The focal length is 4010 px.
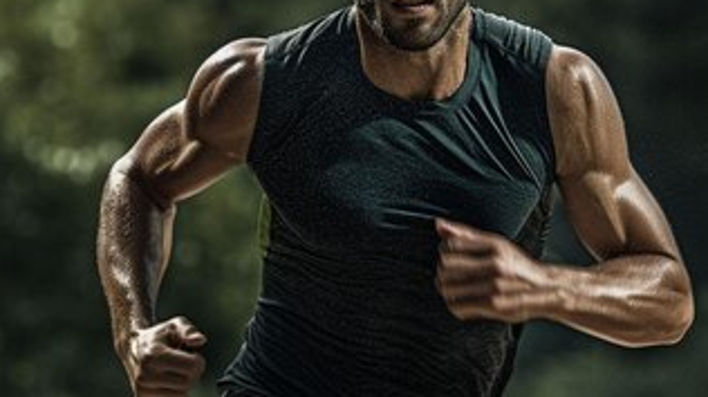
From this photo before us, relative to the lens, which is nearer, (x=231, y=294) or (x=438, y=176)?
(x=438, y=176)

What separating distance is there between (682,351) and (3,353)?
18.0m

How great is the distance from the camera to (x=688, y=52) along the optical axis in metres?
49.6

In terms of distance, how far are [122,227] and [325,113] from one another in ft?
2.09

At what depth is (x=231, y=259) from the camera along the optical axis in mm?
27237

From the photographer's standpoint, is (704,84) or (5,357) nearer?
(5,357)

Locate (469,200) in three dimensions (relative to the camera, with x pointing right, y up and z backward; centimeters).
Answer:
(23, 0, -808)

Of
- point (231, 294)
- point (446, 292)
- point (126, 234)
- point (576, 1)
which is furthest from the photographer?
point (576, 1)

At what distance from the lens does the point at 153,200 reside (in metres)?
8.68

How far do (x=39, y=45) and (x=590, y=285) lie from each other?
80.1 ft

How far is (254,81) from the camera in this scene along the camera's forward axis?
27.3 feet

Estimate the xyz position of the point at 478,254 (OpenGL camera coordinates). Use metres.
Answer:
(0.22, -0.10, -7.25)

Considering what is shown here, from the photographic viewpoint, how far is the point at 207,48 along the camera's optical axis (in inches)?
1479

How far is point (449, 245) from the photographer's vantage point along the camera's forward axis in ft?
23.8

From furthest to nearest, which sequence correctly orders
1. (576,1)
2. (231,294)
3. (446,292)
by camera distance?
(576,1), (231,294), (446,292)

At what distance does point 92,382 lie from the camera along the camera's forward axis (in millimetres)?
26978

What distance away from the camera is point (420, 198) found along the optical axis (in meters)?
8.09

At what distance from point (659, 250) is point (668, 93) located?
4086 cm

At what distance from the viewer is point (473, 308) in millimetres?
7253

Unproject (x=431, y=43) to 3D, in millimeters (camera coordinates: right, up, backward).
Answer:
(153, 307, -7963)

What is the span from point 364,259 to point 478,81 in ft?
1.41

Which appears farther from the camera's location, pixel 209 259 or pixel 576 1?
pixel 576 1

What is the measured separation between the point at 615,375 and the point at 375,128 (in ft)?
117
